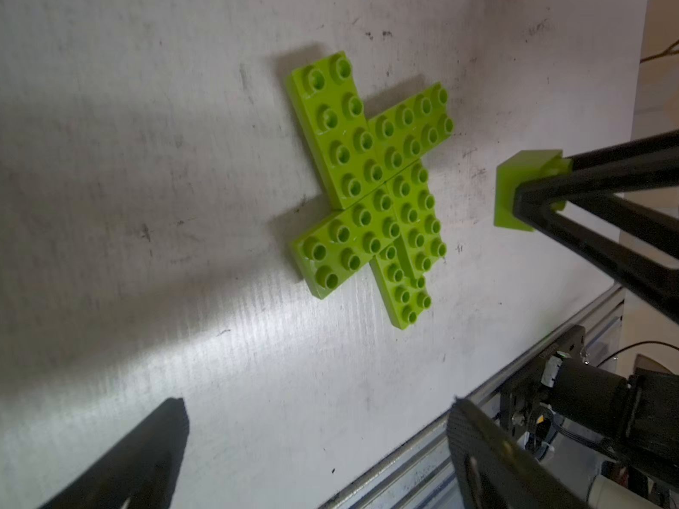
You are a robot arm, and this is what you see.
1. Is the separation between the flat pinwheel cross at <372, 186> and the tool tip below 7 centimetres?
no
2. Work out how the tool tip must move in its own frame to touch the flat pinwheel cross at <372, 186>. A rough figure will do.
right by 3 centimetres, up by 5 centimetres, forward by 9 centimetres
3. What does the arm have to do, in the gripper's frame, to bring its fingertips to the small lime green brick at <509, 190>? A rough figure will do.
right by 10 centimetres, up by 5 centimetres, forward by 9 centimetres
